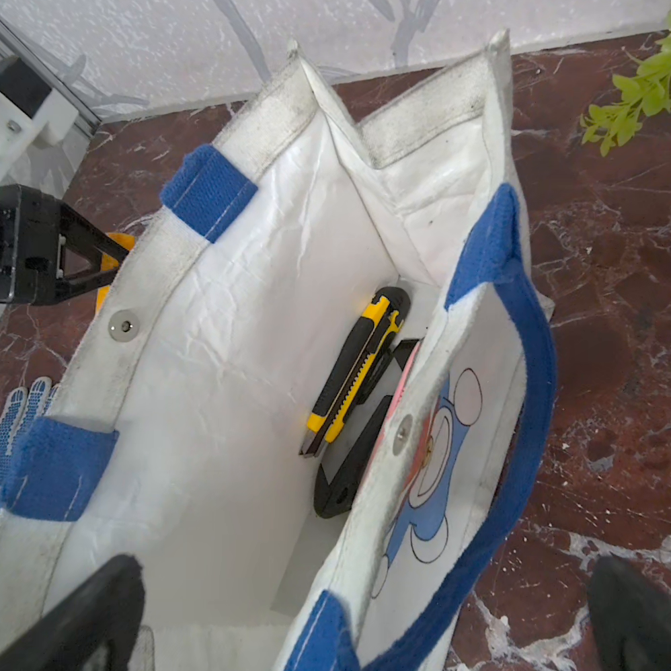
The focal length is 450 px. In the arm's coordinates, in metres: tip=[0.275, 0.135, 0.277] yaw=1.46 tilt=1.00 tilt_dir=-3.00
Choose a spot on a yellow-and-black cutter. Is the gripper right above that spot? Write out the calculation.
Yellow-and-black cutter: pixel (378, 323)
Spot straight below the gripper: (500, 580)
Gap right in the picture ≈ -0.076 m
Gap up in the picture ≈ 0.182 m
Picture right, in the arm's axes = (cos(yaw), sin(yaw)) = (cos(1.46), sin(1.46)) = (0.111, 0.994)
Picture up, in the arm's axes = (-sin(yaw), cos(yaw)) = (-0.994, 0.111)
Move = gap right · picture right + gap up · picture up = -0.076 · (0.111, 0.994) + 0.182 · (-0.994, 0.111) = (-0.189, -0.055) m
Goal = tip + move = (0.275, 0.135) + (-0.189, -0.055) = (0.086, 0.080) m
Distance to move = √((-0.189)² + (-0.055)²) = 0.197 m
Lined up (within 0.02 m)? 0.197 ≥ 0.02, so no
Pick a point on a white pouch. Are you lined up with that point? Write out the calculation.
White pouch: pixel (266, 567)
Spot straight below the gripper: (500, 580)
Gap right in the picture ≈ -0.159 m
Gap up in the picture ≈ 0.005 m
Picture right, in the arm's axes = (cos(yaw), sin(yaw)) = (cos(1.46), sin(1.46)) = (0.111, 0.994)
Picture up, in the arm's axes = (-sin(yaw), cos(yaw)) = (-0.994, 0.111)
Move = gap right · picture right + gap up · picture up = -0.159 · (0.111, 0.994) + 0.005 · (-0.994, 0.111) = (-0.023, -0.157) m
Goal = tip + move = (0.275, 0.135) + (-0.023, -0.157) = (0.252, -0.022) m
Distance to move = √((-0.023)² + (-0.157)²) = 0.159 m
Lined up (within 0.02 m)? 0.159 ≥ 0.02, so no
